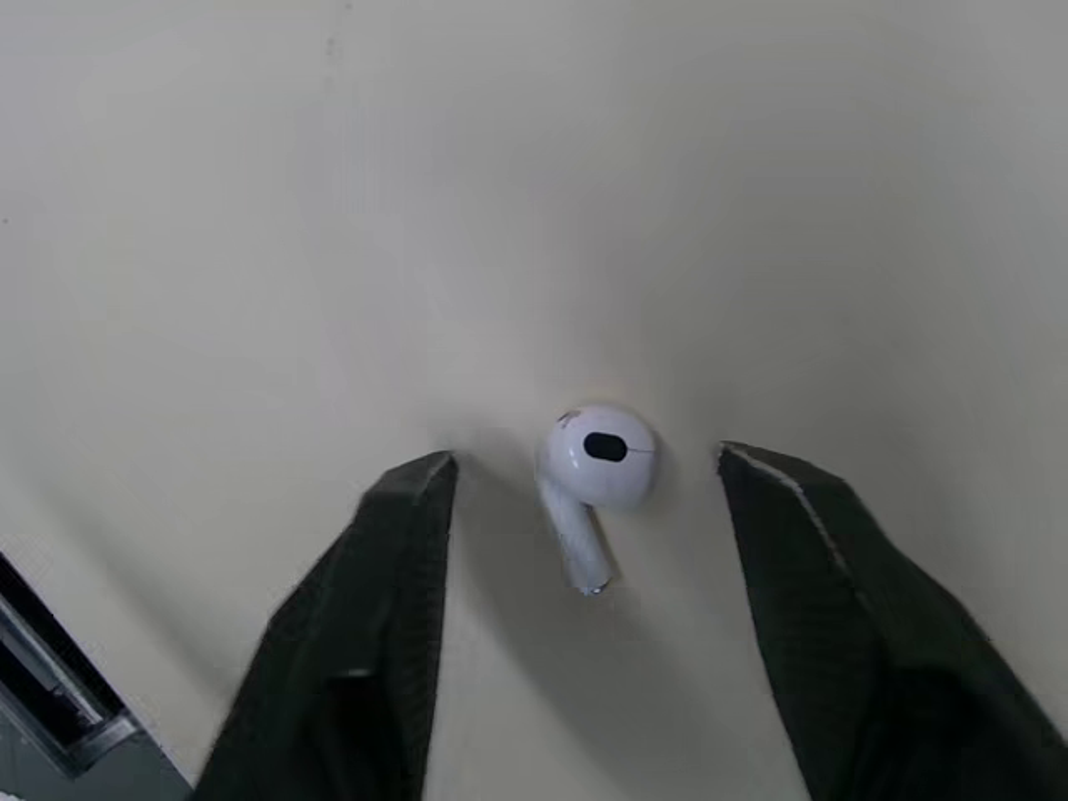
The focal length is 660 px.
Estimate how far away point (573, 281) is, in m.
0.10
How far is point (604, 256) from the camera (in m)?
0.10
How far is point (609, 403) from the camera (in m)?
0.10
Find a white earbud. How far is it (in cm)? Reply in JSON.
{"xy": [598, 454], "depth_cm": 9.7}
